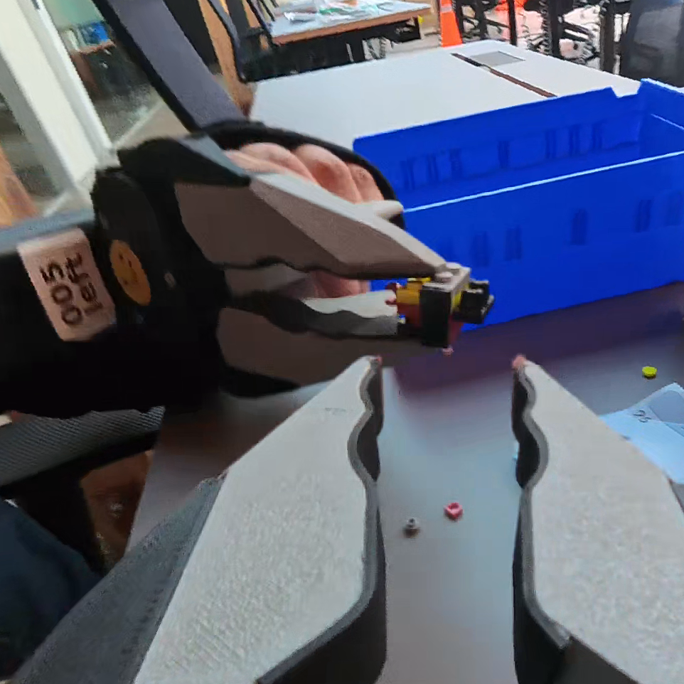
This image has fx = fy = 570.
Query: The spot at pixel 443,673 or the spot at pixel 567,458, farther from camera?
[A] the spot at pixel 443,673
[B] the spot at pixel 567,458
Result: [A] the spot at pixel 443,673
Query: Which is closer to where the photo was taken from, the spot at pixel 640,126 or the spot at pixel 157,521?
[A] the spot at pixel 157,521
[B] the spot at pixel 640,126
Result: [A] the spot at pixel 157,521
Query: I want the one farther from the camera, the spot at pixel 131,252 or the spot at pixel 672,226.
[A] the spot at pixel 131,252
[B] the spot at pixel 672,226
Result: [B] the spot at pixel 672,226
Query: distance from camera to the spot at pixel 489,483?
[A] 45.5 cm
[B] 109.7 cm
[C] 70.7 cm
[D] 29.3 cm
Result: [D] 29.3 cm
